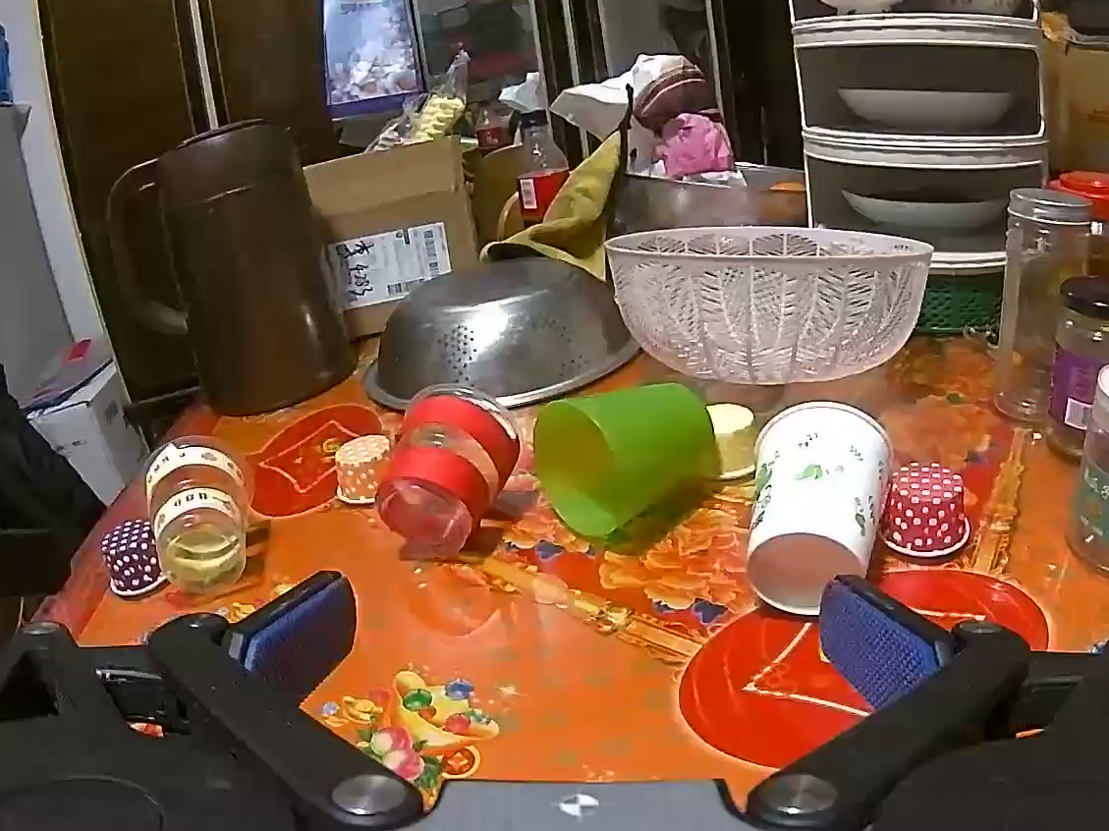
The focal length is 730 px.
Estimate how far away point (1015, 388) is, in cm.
42.0
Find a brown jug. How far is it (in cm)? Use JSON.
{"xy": [246, 244], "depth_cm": 57.8}
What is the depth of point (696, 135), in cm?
71.0
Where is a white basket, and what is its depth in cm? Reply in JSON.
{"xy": [743, 305], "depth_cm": 44.1}
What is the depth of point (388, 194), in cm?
71.8
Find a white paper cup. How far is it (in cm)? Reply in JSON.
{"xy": [824, 461], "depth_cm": 30.5}
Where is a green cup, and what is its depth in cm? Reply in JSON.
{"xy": [611, 456], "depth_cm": 34.9}
